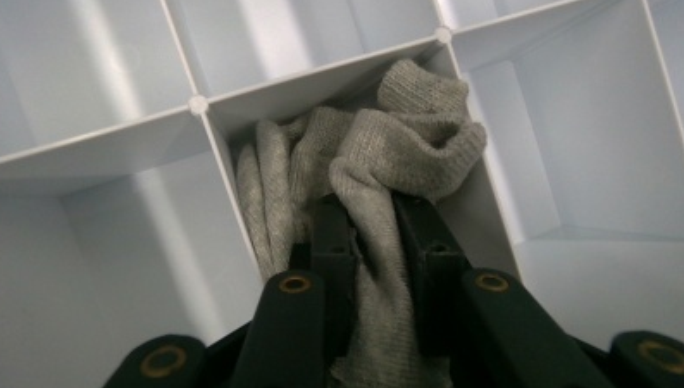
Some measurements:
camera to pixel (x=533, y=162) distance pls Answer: Approx. 6.1in.
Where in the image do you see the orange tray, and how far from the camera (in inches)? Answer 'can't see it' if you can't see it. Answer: can't see it
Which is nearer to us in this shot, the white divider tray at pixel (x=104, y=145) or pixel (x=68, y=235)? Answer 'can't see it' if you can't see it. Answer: The white divider tray at pixel (x=104, y=145).
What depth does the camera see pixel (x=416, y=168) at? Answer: Approx. 3.3in.
